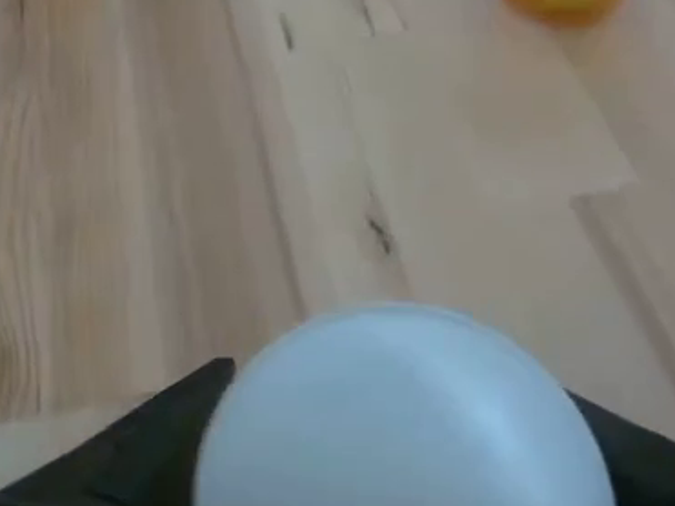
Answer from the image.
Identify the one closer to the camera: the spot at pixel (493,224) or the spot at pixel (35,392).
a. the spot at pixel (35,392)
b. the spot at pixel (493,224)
a. the spot at pixel (35,392)
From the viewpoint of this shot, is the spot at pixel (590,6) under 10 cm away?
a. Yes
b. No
b. No
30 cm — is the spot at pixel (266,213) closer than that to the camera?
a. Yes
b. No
a. Yes
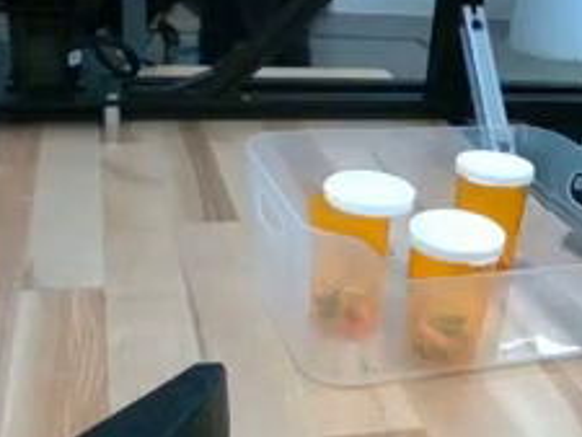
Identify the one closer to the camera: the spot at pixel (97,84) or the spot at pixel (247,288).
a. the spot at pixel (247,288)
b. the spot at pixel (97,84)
a. the spot at pixel (247,288)
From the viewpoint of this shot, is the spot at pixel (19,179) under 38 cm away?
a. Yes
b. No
b. No
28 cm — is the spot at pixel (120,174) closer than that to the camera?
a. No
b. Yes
a. No
